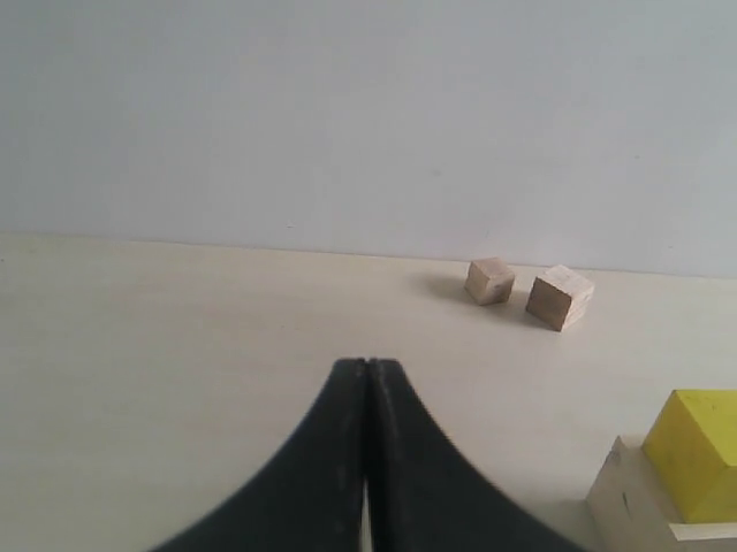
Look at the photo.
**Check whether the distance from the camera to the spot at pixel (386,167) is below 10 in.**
no

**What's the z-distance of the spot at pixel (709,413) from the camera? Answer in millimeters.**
362 mm

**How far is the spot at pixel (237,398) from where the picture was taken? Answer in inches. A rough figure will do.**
20 in

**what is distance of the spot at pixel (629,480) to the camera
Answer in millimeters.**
404 mm

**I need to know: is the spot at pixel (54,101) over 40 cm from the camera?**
yes

